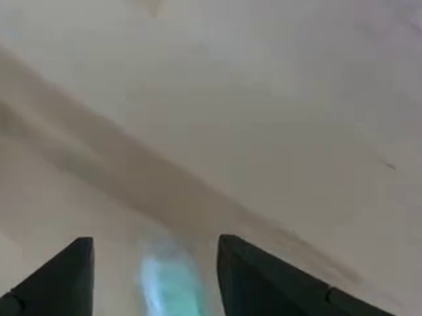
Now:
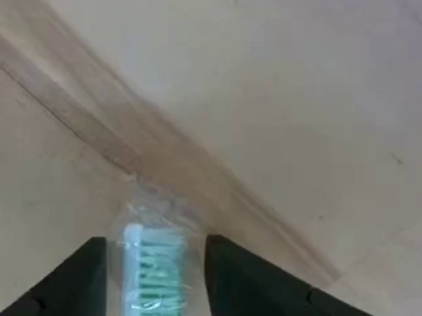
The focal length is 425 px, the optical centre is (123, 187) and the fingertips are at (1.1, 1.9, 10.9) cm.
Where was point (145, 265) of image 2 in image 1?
[166, 293]
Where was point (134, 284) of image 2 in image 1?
[159, 312]
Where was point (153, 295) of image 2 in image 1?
out of view
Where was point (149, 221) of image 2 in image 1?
[163, 252]
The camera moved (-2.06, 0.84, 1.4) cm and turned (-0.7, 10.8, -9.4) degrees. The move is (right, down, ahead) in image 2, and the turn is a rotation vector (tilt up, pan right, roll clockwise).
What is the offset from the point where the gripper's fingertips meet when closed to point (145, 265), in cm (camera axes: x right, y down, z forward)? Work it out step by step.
Match in image 1: (166, 293)
Lens distortion: small
With the camera's turn undone = (166, 293) rotated by (0.7, -10.8, 9.4) degrees = (69, 287)
Shift in x = 69 − 145 = -76 px
Pixels from centre = 69 − 123 = -54 px
Depth = (focal length × move right − pixels from centre × move ahead) ÷ shift = (425 × (-2.06) − (-54) × 1.4) ÷ (-76) = (-875.5 − (-75.6)) ÷ (-76) = -799.9 ÷ (-76) = 10.5 cm
Right of the camera = (x − centre x) × depth ÷ focal length = (145 − 123) × 10.5 ÷ 425 = 0.5 cm
Down from the camera = (y − centre y) × depth ÷ focal length = (265 − 187) × 10.5 ÷ 425 = 1.9 cm
From the fingertips = (right, down, depth) − fingertips = (0.5, 1.9, 10.5) − (1.1, 1.9, 10.9) = (-0.6, 0.0, -0.4) cm
Between the fingers? yes
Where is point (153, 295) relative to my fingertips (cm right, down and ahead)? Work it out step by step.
Match in image 1: out of view, so can't triangulate
Depth ≈ 11.5 cm
Right of the camera = (x − centre x) × depth ÷ focal length = (153 − 123) × 11.5 ÷ 425 = 0.8 cm
Down from the camera = (y − centre y) × depth ÷ focal length = (295 − 187) × 11.5 ÷ 425 = 2.9 cm
From the fingertips = (right, down, depth) − fingertips = (0.8, 2.9, 11.5) − (1.1, 1.9, 10.9) = (-0.3, 1.0, 0.6) cm
Between the fingers? maybe
